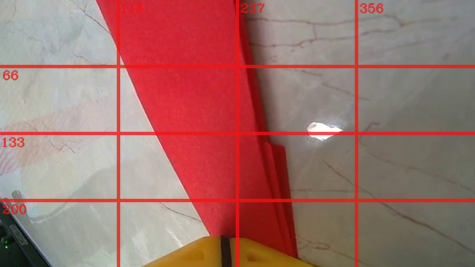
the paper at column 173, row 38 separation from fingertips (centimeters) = 5.7
